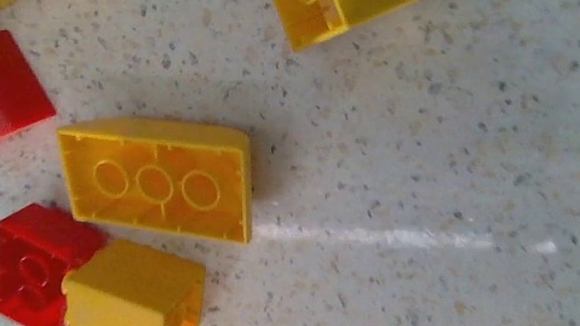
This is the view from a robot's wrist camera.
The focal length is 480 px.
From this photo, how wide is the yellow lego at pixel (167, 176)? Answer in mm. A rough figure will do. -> 35
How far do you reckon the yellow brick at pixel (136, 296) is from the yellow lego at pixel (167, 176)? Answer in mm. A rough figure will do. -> 47
